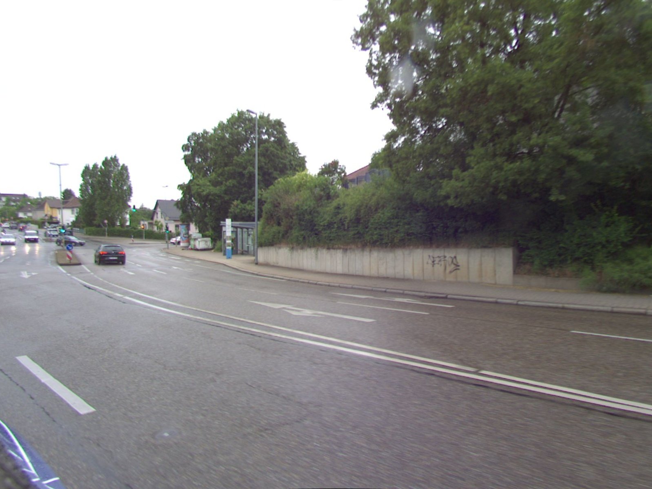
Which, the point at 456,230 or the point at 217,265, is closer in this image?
the point at 456,230

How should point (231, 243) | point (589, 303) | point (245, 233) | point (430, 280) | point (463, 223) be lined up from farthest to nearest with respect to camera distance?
point (245, 233), point (231, 243), point (430, 280), point (463, 223), point (589, 303)

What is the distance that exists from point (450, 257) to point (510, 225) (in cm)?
231

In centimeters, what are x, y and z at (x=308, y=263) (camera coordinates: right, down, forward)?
(-97, 100, 2256)

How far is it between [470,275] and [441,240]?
70.8 inches

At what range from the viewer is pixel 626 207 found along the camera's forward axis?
40.0ft

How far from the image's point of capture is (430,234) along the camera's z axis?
50.8ft

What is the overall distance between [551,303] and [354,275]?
990 cm

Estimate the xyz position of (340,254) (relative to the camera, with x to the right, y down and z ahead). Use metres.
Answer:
(0.74, 0.48, 19.78)

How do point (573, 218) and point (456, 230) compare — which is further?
point (456, 230)

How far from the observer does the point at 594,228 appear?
11.3 metres

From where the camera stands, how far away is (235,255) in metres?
40.8

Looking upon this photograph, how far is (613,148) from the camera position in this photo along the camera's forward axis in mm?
9989

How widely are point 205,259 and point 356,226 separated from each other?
2433cm

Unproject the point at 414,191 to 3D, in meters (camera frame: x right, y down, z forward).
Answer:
(3.36, -1.94, 15.28)

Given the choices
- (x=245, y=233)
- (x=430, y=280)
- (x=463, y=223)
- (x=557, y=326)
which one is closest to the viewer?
(x=557, y=326)

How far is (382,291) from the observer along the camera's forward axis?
568 inches

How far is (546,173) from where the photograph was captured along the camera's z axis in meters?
10.5

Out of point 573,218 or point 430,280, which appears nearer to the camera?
point 573,218

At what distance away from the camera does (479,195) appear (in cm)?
1273

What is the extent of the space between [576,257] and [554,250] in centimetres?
67

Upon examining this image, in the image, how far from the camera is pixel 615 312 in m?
9.05

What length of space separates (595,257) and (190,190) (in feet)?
184
